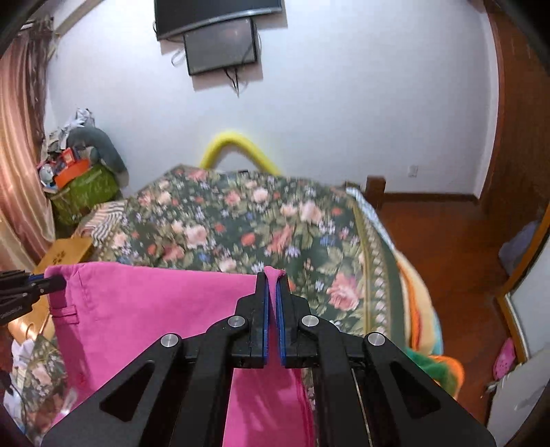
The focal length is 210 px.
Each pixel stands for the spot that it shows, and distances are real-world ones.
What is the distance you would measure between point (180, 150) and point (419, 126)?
1675 mm

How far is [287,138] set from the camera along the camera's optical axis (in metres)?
1.232

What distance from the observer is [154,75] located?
0.940m

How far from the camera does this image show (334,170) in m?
1.352

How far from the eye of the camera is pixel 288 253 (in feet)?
1.071

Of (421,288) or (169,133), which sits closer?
(421,288)

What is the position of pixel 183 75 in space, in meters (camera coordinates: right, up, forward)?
(-0.523, 0.933, 0.965)

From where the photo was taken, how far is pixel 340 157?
4.242ft

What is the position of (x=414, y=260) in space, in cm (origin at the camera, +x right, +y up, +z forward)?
(83.8, -18.4, 99.9)

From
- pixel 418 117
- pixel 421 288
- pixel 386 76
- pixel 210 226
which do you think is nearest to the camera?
pixel 421 288

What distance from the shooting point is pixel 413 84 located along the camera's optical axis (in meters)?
0.888

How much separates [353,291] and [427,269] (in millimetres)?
1011

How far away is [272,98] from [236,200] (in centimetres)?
88.4

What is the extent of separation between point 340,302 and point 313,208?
19.3cm

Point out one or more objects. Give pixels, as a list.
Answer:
- pink pants [154,309]
- orange box [70,168]
- dark screen [221,46]

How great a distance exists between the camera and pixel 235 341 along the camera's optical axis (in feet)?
0.231

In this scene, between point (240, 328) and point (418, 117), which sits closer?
point (240, 328)

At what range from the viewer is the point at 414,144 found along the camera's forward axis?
1.163m
